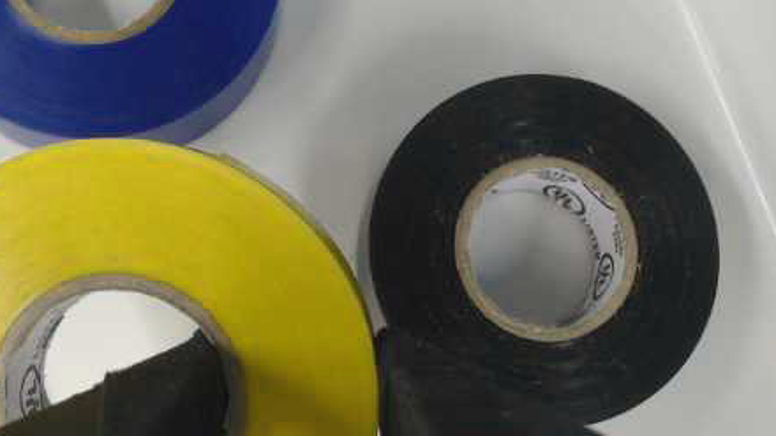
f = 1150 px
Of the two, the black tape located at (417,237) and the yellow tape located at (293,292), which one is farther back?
The black tape
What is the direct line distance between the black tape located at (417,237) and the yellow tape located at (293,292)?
Around 8 cm
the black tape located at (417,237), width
Around 7 cm
